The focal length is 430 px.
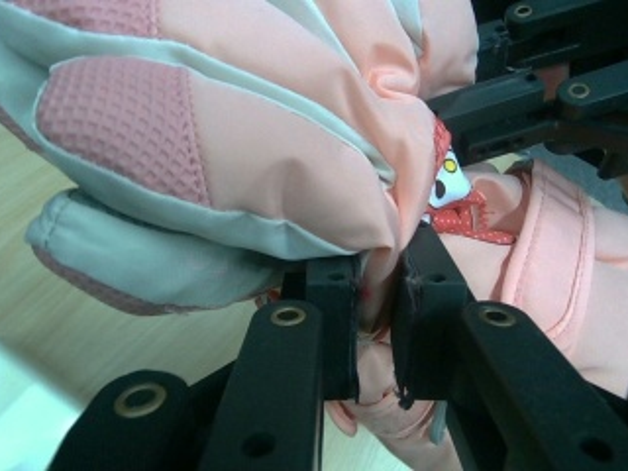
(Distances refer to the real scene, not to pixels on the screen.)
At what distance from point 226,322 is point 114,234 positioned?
0.956ft

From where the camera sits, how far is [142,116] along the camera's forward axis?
2.62 inches

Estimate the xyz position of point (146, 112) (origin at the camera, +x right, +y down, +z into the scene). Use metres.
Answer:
(-0.026, -0.019, 0.067)

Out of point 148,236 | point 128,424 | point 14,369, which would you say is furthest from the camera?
point 14,369

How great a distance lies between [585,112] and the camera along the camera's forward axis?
0.404 feet

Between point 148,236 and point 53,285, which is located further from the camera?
point 53,285

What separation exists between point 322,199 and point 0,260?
37.7 centimetres

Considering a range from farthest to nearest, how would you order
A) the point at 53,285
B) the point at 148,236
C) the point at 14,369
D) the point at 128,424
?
the point at 53,285, the point at 14,369, the point at 148,236, the point at 128,424

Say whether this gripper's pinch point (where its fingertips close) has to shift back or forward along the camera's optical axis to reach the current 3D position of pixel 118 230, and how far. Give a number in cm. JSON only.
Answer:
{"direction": "back", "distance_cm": 3.9}

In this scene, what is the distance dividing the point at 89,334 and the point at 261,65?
12.82 inches

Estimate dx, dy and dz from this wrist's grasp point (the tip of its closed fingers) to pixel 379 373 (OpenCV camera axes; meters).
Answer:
(0.003, 0.026, -0.011)

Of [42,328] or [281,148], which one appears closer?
[281,148]

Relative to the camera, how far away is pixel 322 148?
77 millimetres

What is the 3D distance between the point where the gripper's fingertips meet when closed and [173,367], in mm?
266

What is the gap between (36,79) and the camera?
2.83 inches

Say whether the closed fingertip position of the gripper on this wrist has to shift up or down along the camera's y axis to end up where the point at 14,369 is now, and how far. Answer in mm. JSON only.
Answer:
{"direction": "down", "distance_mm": 89}

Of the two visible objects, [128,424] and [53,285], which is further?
[53,285]

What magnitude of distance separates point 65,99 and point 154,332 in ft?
1.006

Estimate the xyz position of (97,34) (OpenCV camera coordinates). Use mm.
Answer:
(-33, -31, 66)

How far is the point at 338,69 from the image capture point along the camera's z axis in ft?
0.254

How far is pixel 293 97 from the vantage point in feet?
0.250

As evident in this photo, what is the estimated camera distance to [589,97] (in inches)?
4.77

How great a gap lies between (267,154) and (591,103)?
10.4 centimetres

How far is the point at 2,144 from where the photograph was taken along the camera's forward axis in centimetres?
40.9

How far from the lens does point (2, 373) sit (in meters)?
0.306

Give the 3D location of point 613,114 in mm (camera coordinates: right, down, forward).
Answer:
(91, -37, 126)

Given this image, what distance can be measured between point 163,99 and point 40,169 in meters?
0.407
